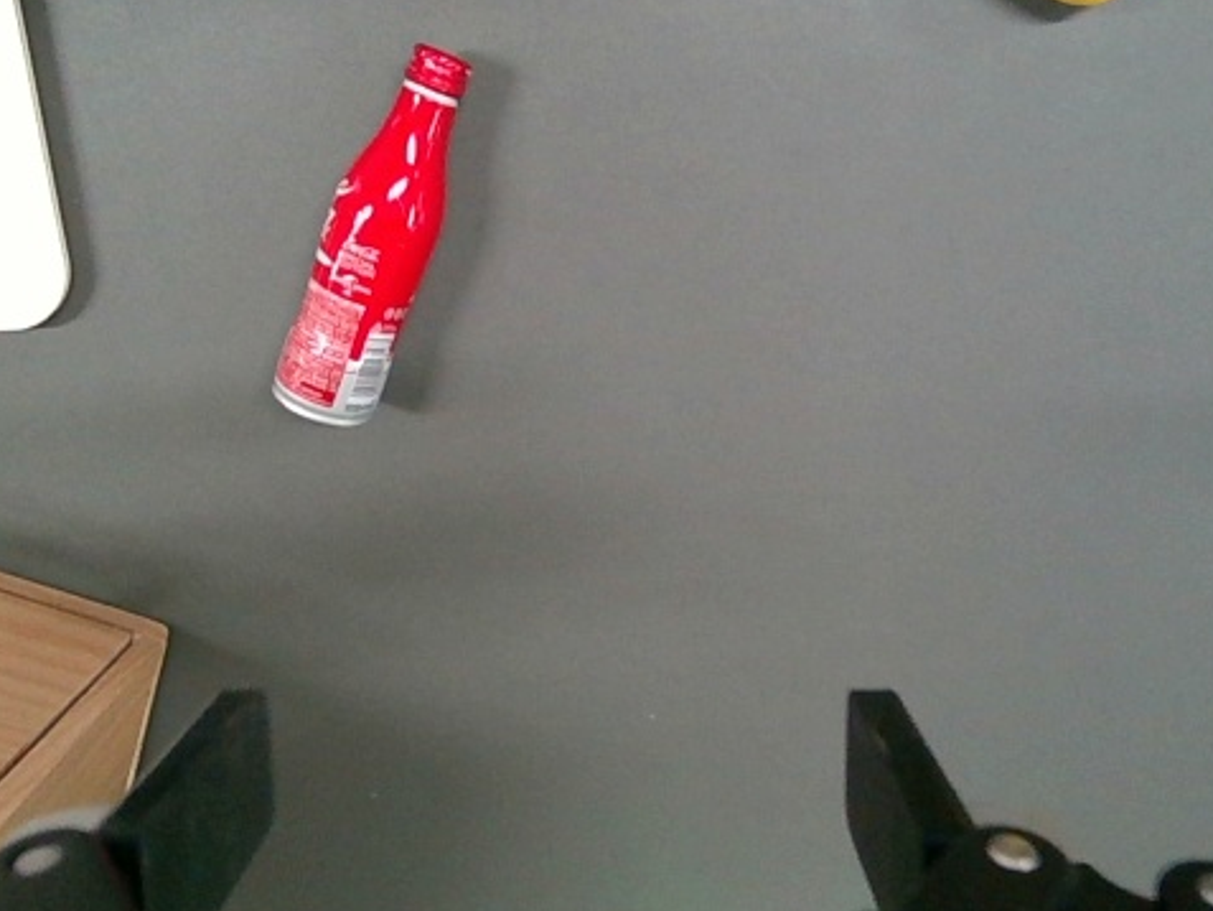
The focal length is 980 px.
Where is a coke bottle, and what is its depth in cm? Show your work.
Position in the image: (385, 217)
Edges: (317, 421), (441, 52)
Size in the image = √((441 − 317)² + (421 − 52)²) = 389 px
True size ≈ 18.6 cm
Distance = focal length × true size / size in the image = 980 × 18.6 / 389 = 46.9 cm
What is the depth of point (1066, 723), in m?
0.57
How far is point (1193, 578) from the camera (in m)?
0.55
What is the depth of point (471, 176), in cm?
49.5
